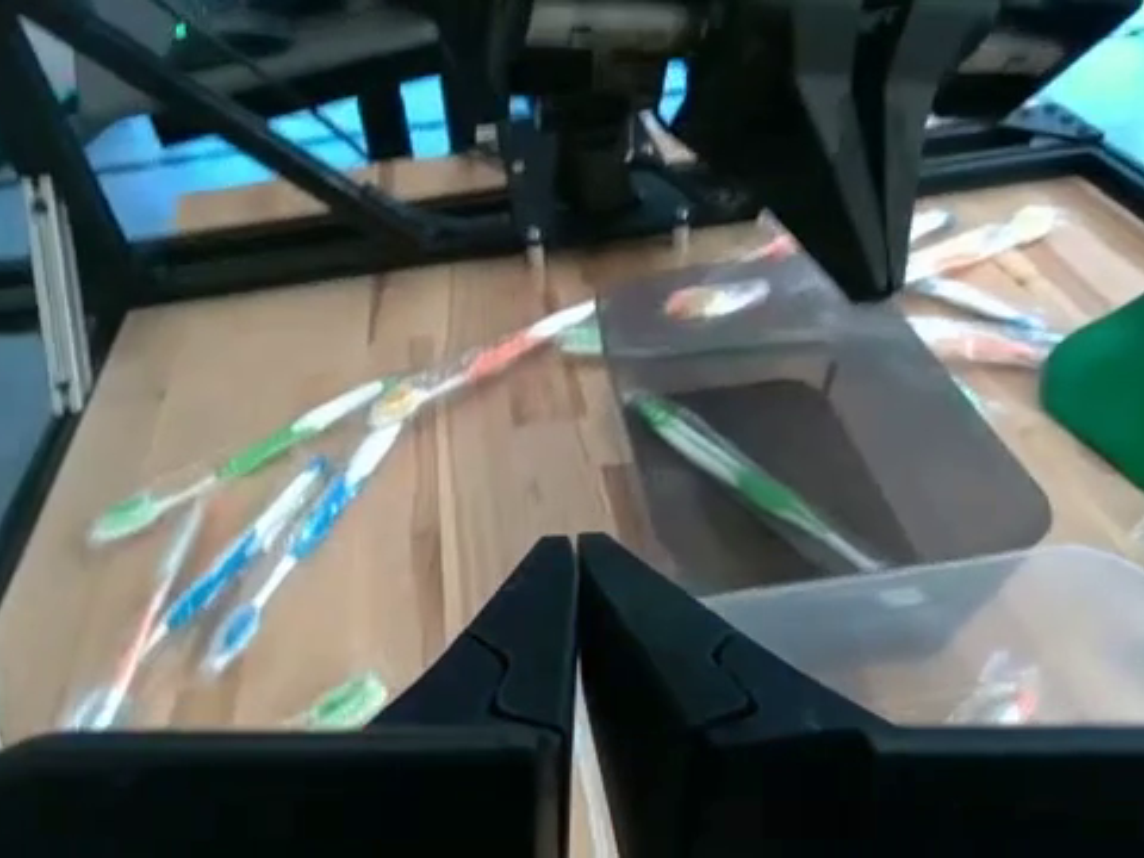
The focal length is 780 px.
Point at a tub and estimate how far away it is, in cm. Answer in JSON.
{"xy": [818, 442], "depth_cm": 40.2}
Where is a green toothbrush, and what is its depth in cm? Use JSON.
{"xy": [735, 477], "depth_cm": 38.1}
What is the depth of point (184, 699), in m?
0.333
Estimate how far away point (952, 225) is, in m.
0.533
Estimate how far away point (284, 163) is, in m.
0.499
